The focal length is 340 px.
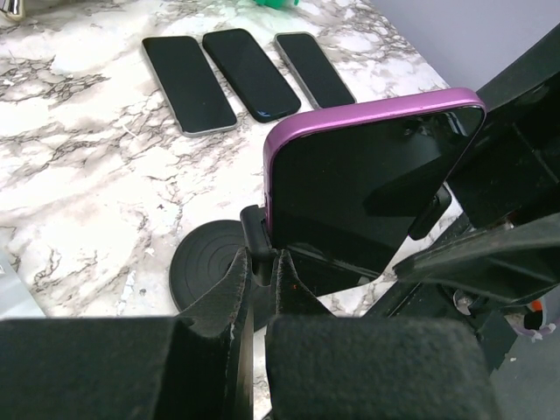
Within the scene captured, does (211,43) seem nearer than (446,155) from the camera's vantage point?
No

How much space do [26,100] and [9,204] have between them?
11.6 centimetres

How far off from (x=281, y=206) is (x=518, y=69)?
139mm

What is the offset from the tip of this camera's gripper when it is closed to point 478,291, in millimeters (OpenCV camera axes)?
(106, 21, 24)

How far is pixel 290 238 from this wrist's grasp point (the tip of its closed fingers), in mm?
17

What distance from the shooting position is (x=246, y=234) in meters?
0.136

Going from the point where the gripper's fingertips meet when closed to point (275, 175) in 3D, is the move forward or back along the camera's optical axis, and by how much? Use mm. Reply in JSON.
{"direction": "back", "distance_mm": 45}

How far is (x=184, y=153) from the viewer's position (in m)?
0.372

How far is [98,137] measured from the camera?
1.128 ft

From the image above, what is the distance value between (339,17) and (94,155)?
0.500 m

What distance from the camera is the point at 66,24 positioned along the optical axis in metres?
0.392

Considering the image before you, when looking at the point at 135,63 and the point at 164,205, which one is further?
the point at 135,63

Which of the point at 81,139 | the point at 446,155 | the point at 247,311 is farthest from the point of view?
the point at 81,139

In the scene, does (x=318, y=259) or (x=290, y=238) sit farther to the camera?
(x=318, y=259)

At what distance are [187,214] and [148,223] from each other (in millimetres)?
38

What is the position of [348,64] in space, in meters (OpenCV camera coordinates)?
(0.108, -0.245, 0.558)

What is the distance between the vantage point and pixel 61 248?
288 mm

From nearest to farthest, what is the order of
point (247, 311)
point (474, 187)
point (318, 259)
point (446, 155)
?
point (247, 311)
point (446, 155)
point (318, 259)
point (474, 187)

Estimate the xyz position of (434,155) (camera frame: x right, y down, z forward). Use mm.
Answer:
(52, -20, 118)

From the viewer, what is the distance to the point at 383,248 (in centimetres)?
17.1

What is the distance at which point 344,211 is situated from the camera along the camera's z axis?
133 millimetres

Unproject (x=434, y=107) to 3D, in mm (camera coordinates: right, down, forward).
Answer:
(44, -31, 99)

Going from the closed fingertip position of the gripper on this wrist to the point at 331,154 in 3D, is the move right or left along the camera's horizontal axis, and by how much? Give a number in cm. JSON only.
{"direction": "right", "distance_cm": 2.1}

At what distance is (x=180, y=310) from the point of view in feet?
0.962

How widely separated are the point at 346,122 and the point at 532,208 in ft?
0.468

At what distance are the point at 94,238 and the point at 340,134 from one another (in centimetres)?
27.8

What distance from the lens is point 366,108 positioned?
0.097m
